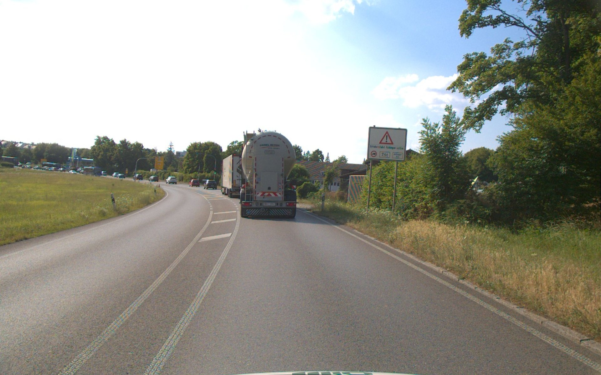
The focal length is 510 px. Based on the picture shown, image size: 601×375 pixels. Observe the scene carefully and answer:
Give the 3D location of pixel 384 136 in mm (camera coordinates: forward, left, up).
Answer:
(20030, -3125, 1812)

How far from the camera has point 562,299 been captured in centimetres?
611

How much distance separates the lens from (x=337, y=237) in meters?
14.9

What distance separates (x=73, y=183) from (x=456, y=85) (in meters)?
66.4

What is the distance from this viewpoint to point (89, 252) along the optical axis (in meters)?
11.2

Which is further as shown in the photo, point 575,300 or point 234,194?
point 234,194

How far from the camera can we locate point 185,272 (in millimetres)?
8730

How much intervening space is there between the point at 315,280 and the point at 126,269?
3.45 m

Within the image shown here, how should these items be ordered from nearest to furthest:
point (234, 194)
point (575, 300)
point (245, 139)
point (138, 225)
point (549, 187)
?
point (575, 300) < point (549, 187) < point (138, 225) < point (245, 139) < point (234, 194)

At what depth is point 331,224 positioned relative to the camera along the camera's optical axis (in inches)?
781

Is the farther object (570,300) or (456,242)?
(456,242)

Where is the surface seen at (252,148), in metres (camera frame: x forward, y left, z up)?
(22.61, 2.36, 1.51)

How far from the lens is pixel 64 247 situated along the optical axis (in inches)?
477

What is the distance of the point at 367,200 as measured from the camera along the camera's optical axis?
95.5 ft

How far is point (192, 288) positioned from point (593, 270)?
21.7 feet

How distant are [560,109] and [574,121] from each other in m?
1.22

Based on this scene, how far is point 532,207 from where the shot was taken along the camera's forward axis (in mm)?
17621

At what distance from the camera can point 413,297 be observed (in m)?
7.03

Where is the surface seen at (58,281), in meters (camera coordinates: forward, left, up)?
(7.89, 3.86, -1.44)

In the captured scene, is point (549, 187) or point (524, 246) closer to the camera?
point (524, 246)

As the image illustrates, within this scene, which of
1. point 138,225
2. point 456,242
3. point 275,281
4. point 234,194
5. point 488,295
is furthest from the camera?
point 234,194

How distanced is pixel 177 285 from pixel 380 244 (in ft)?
22.4

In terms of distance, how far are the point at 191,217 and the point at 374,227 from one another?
954cm
